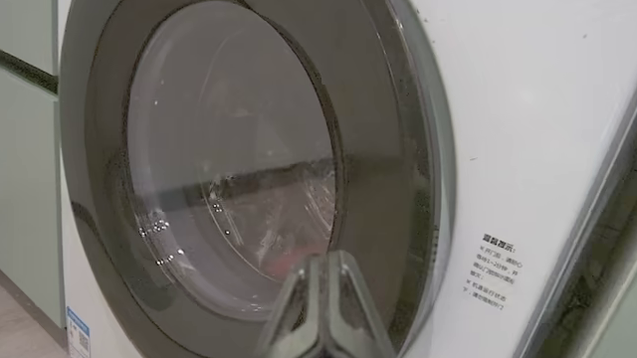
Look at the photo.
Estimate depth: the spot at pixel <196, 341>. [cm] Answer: 51.2 centimetres.
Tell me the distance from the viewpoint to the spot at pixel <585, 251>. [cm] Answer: 29.9 centimetres.
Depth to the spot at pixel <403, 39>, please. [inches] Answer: 12.4 inches.
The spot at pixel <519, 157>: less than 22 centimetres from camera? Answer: No.
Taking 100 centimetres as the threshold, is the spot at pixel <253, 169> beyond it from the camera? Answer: No.
